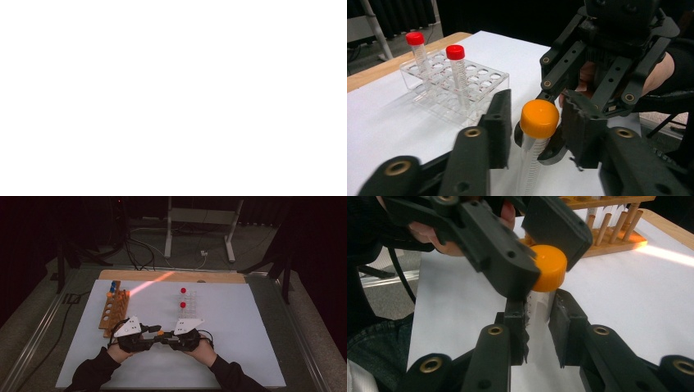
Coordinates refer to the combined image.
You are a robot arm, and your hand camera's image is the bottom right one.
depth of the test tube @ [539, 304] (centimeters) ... 8.5
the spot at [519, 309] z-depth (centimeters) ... 7.9
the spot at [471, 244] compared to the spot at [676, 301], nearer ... spot at [471, 244]
